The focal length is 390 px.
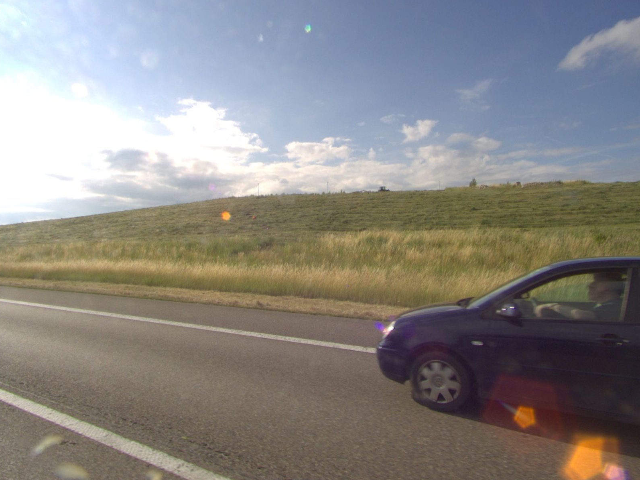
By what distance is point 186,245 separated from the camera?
36.3 meters

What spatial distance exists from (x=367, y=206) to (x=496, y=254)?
36.4 metres

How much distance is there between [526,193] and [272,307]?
195 ft

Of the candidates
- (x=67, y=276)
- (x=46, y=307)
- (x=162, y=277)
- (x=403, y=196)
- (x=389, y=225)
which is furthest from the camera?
(x=403, y=196)

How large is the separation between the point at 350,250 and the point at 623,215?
82.1 ft

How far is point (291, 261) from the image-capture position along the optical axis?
24485 millimetres

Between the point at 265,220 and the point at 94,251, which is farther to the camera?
the point at 265,220

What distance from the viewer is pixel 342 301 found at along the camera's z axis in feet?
41.9

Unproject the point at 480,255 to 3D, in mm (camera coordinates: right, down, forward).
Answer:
(8853, 831, 22366)

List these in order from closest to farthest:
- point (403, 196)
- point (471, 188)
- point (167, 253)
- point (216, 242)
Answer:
point (167, 253) → point (216, 242) → point (403, 196) → point (471, 188)

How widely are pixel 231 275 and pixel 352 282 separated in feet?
17.9

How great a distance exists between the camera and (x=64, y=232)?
67375 millimetres

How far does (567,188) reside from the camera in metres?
62.9

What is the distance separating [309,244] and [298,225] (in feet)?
49.1

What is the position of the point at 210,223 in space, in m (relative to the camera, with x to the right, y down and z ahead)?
(-16.44, -2.31, 58.23)

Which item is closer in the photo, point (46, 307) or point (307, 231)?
point (46, 307)

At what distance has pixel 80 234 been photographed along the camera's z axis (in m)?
63.4

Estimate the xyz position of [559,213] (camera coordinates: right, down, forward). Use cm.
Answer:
(2287, -244, 3927)

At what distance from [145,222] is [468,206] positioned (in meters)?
56.4

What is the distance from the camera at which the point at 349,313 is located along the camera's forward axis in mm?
9815

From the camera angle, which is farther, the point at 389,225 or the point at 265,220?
the point at 265,220

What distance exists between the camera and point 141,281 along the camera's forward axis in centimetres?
1809

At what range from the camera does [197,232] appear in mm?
50072
